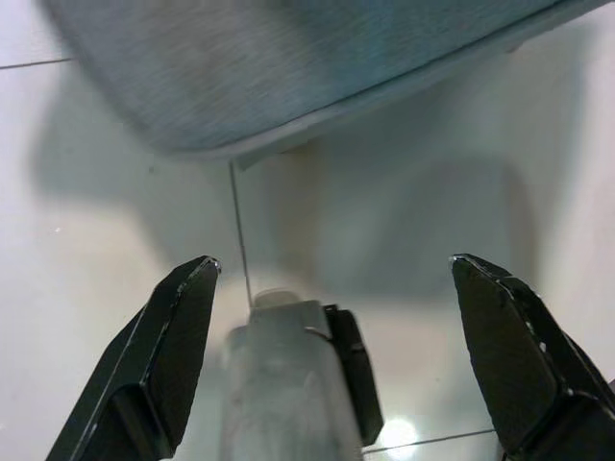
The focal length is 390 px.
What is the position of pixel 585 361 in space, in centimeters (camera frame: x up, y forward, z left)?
(-2.5, 7.1, -5.1)

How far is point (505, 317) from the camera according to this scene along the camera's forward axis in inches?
3.31

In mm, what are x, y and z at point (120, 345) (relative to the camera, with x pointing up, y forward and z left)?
(-23, 74, 35)

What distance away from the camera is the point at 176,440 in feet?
0.266

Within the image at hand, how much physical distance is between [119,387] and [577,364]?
81mm

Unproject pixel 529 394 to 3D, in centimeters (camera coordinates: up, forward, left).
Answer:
(-3.2, 7.4, -4.2)

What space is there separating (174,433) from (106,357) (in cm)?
2.2

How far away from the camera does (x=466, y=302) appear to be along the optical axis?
0.106m

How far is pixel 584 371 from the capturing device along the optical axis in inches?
2.71

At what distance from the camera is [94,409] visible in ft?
0.212

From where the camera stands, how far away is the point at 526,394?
0.247 ft

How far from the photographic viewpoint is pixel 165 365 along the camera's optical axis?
0.251 feet

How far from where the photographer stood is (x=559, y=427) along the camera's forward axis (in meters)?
0.069

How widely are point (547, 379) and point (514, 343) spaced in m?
0.011

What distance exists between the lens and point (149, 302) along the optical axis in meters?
0.083

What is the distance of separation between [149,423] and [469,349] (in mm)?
78

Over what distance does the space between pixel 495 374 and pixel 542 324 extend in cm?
1.7
